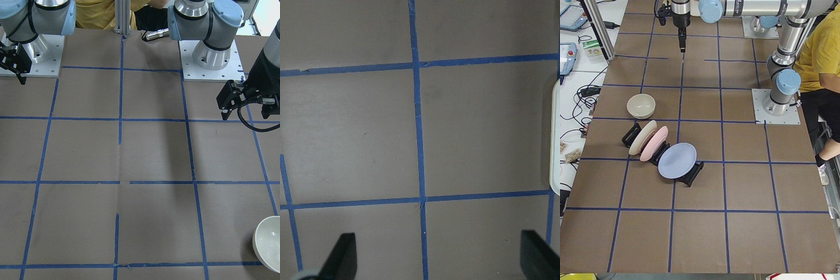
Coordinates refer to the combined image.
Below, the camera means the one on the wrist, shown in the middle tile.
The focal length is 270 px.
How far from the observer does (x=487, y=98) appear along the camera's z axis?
46.0 centimetres

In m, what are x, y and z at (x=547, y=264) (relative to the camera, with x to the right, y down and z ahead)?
(0.054, 0.052, 0.115)

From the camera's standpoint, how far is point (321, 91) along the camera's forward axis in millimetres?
452

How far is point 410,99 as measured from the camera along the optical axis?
1.503 feet

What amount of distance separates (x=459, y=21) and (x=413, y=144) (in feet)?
0.70

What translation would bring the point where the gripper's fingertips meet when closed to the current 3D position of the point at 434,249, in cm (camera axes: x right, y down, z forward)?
(1.8, 15.4, 36.8)

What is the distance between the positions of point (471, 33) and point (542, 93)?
0.16 meters

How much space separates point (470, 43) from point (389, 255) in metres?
0.42

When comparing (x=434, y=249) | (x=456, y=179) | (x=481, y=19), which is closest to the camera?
(x=481, y=19)

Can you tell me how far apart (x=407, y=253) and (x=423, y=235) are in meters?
0.05

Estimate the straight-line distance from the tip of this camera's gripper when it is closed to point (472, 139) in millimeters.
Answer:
333

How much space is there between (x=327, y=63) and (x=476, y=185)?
1.094 feet

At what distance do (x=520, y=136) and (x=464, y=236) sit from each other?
0.713ft

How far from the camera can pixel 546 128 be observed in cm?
47.5

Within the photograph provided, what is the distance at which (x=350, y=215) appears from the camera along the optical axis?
0.51 meters

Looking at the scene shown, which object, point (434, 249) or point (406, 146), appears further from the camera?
point (434, 249)

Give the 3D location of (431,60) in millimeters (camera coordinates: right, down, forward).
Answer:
(19, -130, 443)

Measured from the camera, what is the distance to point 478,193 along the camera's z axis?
1.650 ft

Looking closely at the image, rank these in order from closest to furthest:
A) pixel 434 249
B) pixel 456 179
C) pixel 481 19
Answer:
1. pixel 481 19
2. pixel 456 179
3. pixel 434 249

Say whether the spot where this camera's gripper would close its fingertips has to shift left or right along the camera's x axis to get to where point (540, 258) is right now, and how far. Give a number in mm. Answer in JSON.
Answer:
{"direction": "right", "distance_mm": 44}

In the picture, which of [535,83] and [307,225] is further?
[307,225]

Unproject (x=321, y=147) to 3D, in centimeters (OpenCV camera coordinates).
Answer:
(-17.3, 1.3, 47.5)

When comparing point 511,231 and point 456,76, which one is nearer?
point 456,76

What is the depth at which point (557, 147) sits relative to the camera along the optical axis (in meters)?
0.48

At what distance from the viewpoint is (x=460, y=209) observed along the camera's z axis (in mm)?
509

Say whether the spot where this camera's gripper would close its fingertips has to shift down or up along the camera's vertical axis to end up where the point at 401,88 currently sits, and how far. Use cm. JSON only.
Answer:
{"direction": "up", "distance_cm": 14.4}

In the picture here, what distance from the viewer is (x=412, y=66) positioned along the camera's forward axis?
445mm
